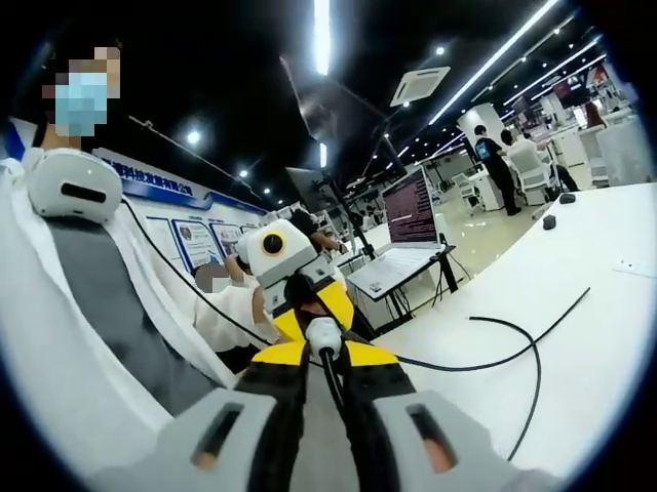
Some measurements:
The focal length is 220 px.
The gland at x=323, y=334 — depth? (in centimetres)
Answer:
about 11.8 cm
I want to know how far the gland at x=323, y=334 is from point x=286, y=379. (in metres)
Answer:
about 0.049 m
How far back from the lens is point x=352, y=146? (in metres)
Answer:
about 0.697 m
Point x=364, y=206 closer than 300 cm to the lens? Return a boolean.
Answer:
false
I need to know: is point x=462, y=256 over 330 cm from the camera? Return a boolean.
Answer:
false
